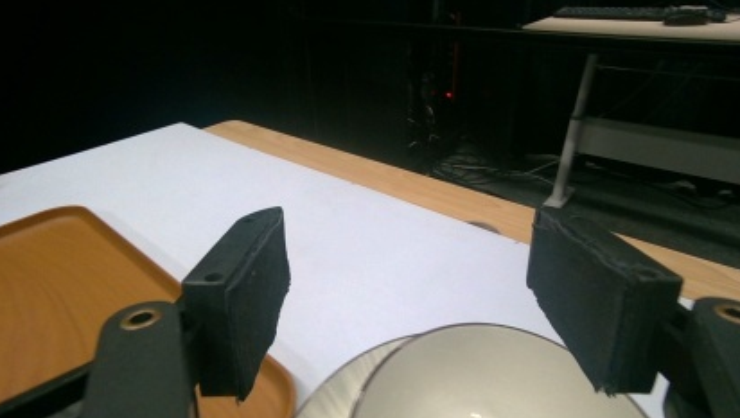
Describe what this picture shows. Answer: Two dark gripper fingers reach over a white-covered table holding a brown wooden-looking tray and a pale, round bowl-like dish, with a desk and cables in the dim background.
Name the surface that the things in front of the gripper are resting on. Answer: A wooden table with a white covering.
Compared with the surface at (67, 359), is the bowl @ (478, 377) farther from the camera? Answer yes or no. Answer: No.
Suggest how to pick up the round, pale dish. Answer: Grip it gently by the rim.
